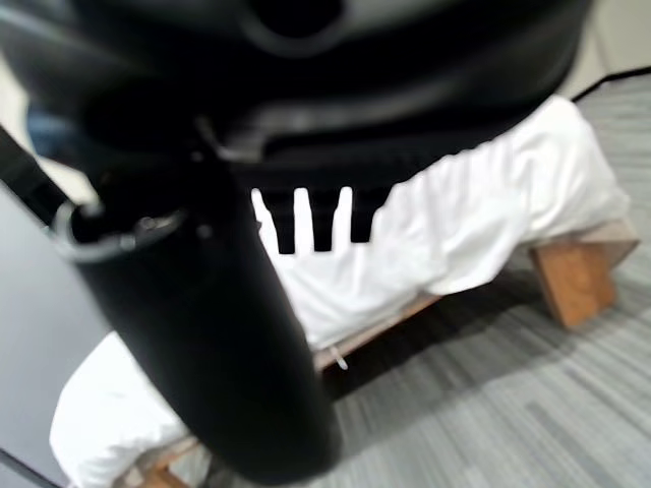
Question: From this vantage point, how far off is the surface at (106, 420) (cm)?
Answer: Roughly 75.4 cm

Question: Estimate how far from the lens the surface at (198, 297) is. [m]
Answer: Roughly 0.064 m

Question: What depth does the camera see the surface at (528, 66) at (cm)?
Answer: Roughly 4.8 cm

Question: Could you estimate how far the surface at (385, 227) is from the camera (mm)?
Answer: Roughly 656 mm

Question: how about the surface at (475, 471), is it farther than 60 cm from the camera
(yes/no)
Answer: Yes

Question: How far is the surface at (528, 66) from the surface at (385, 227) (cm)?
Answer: Roughly 61.7 cm

